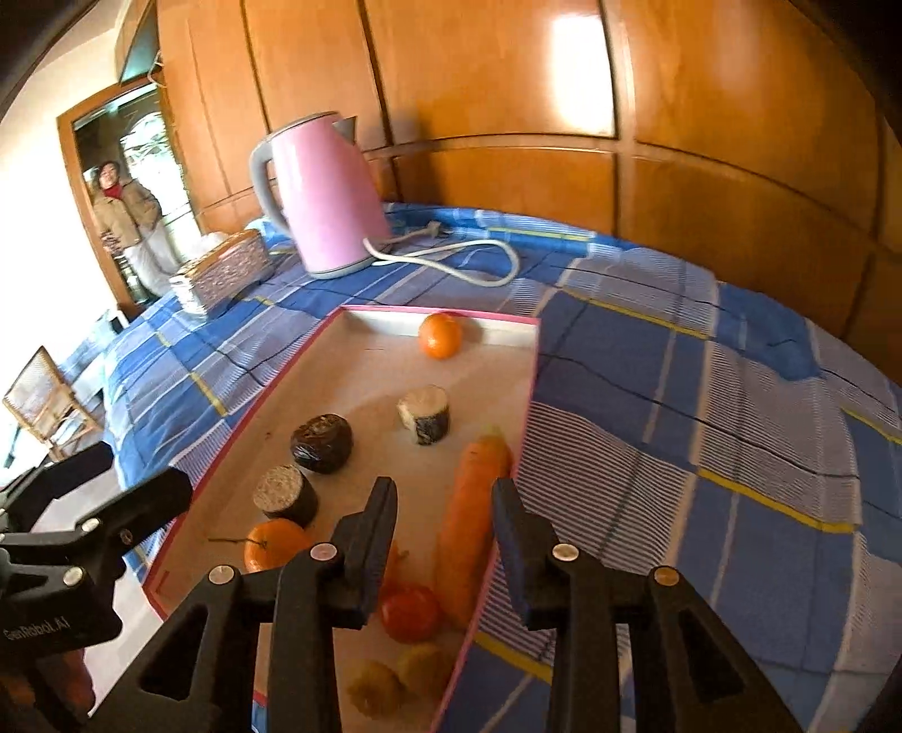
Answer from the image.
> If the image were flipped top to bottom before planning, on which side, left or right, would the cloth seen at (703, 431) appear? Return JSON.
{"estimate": "right"}
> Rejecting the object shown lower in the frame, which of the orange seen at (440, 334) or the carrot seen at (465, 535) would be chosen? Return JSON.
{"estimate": "the orange"}
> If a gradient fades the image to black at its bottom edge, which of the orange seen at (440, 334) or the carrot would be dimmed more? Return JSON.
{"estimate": "the carrot"}
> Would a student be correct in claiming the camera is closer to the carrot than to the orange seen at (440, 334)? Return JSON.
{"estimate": "yes"}
